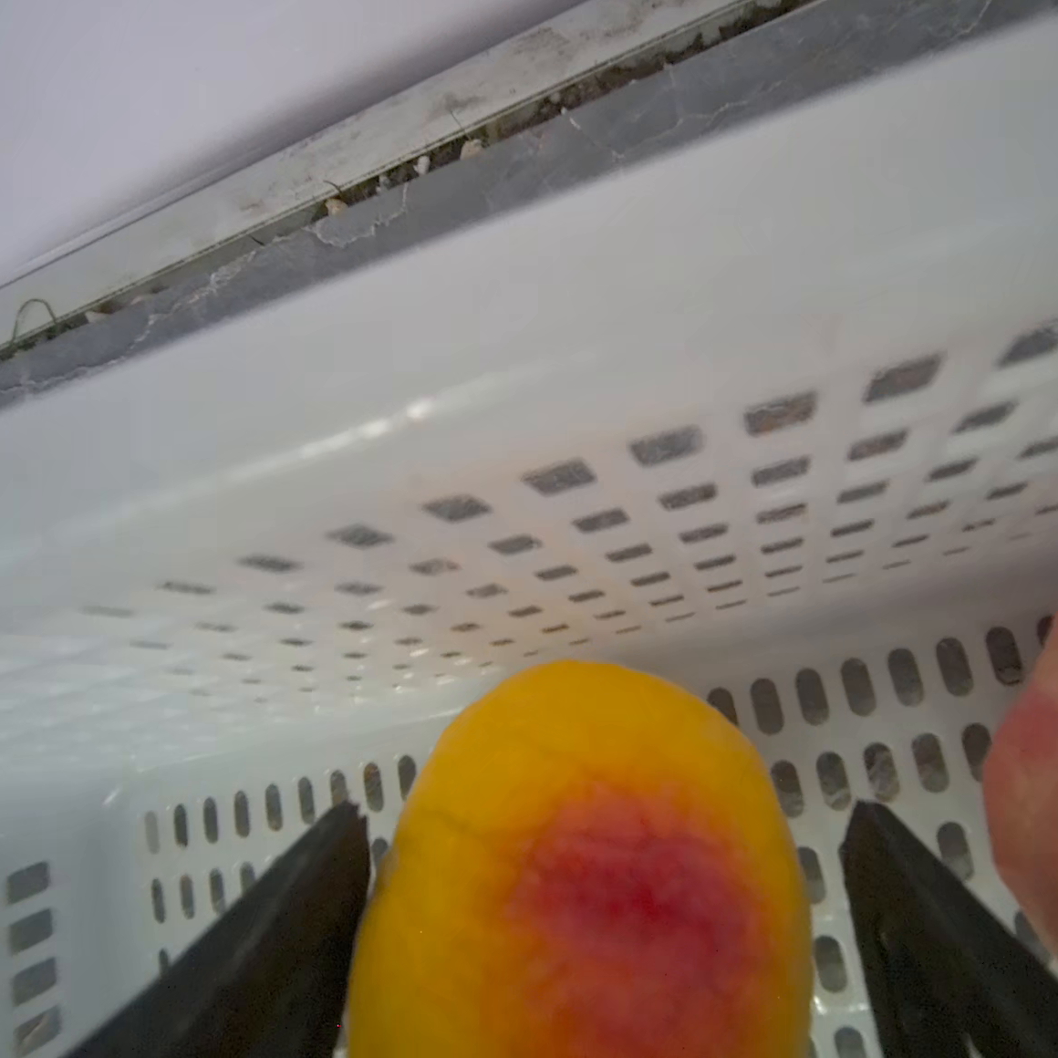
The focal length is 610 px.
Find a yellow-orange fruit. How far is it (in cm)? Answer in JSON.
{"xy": [587, 915], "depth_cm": 7.6}
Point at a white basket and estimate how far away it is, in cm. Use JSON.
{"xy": [752, 421], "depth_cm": 5.3}
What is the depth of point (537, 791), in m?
0.09
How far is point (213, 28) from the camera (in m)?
0.14
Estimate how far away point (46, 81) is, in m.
0.14
